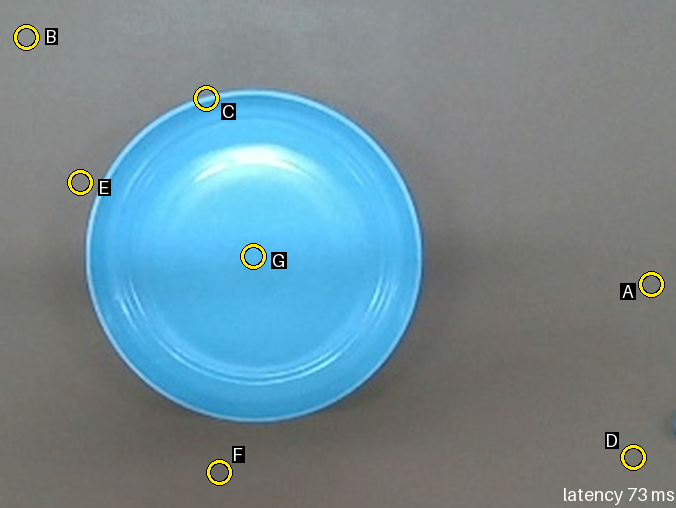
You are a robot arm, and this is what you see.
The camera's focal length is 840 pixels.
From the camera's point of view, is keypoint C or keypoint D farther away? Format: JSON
{"answer": "keypoint D"}
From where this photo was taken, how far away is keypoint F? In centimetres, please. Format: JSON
{"answer_cm": 53.8}
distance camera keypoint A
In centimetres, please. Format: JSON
{"answer_cm": 54.0}
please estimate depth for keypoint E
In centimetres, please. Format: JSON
{"answer_cm": 50.4}
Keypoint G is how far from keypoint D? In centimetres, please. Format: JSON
{"answer_cm": 28.2}
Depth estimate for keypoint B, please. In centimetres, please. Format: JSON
{"answer_cm": 48.9}
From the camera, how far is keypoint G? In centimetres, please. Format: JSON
{"answer_cm": 51.2}
